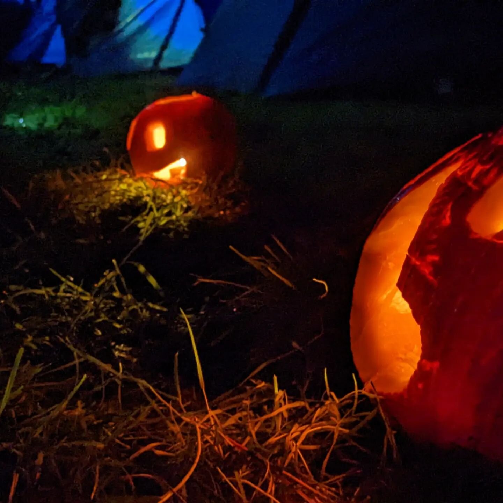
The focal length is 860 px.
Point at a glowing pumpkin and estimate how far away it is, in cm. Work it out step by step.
Position in the image: (182, 139)
Edges: (127, 144), (235, 135)
Size in the image = √((235 - 127)² + (144 - 135)²) = 108 px
Physical size ≈ 24.0 cm
Depth = focal length × physical size / size in the image = 860 × 24.0 / 108 = 191.1 cm
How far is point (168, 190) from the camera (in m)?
1.823
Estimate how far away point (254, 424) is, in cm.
124.7
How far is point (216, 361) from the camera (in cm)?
136.3
